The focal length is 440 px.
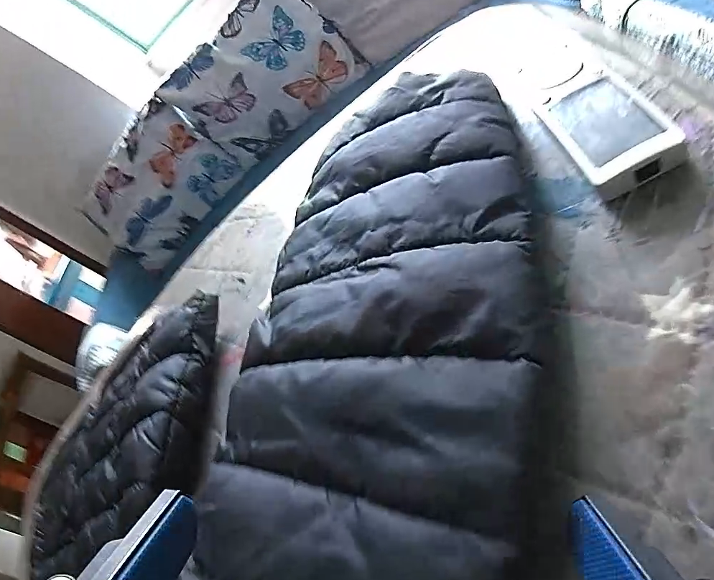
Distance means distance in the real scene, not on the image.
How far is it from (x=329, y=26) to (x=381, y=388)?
1501 millimetres

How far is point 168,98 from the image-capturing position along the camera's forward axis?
1365 mm

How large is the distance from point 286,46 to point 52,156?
1228mm

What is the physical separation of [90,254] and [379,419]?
2.322 m

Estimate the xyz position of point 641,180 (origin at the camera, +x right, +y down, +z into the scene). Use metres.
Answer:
(0.104, -0.046, 0.135)

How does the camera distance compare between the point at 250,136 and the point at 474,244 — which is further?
the point at 250,136

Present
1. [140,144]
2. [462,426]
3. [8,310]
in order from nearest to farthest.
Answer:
[462,426], [140,144], [8,310]

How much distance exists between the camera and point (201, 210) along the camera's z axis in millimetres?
1638

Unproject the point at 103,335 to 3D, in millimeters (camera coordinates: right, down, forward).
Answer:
(-903, 126, 1365)

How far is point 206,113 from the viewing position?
1.421 metres

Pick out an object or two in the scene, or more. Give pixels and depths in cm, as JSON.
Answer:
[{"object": "jacket", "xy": [392, 385], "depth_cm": 12.6}]

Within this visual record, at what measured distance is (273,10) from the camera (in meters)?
1.237

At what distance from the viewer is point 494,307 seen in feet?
0.408

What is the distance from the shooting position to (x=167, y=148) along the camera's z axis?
1.473 m

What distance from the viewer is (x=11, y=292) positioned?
2.180m

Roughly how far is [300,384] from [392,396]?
0.127ft

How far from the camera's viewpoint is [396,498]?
0.106 m

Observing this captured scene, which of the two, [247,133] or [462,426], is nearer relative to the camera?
[462,426]
